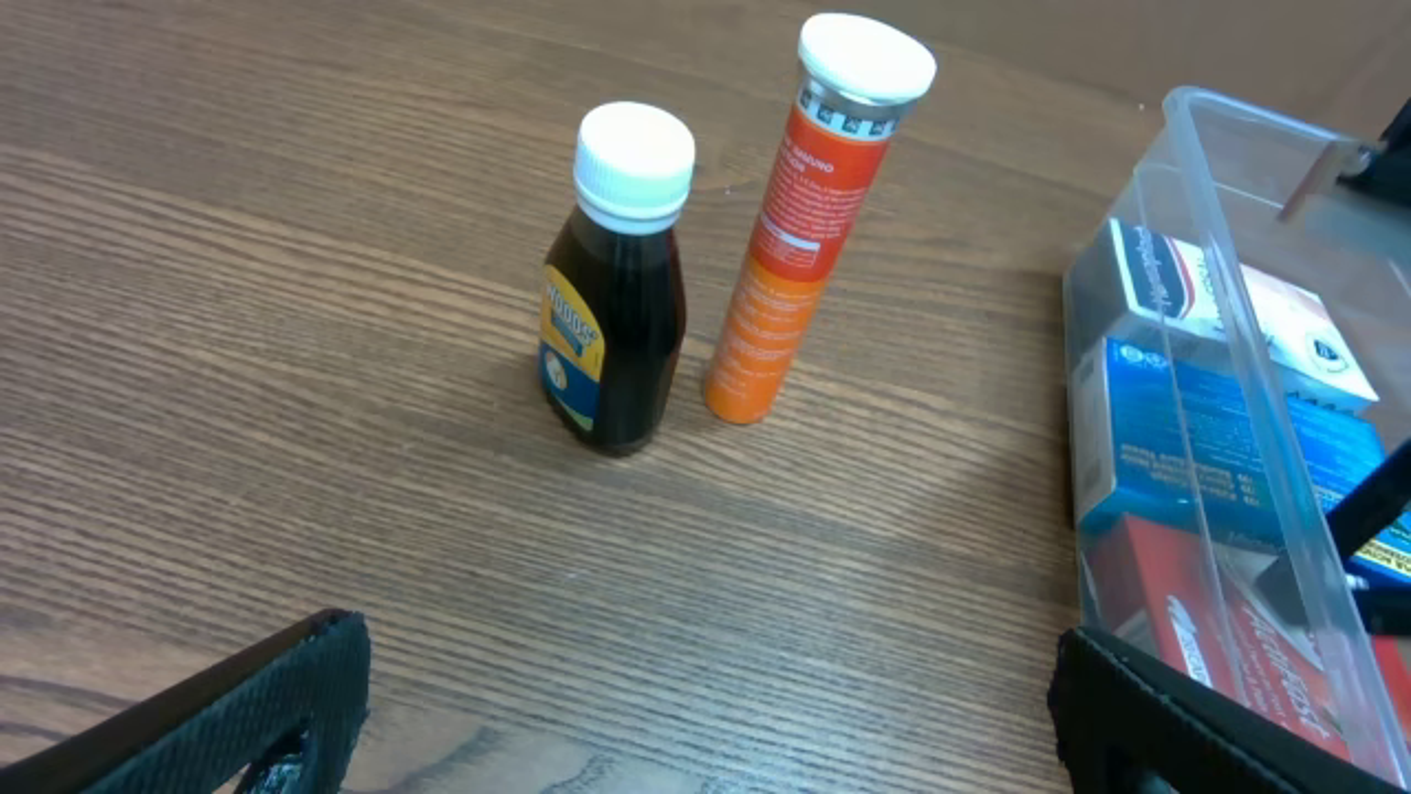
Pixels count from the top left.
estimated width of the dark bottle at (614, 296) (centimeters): 4
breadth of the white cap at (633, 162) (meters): 0.03
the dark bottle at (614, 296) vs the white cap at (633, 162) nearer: white cap
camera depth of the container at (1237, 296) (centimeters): 22
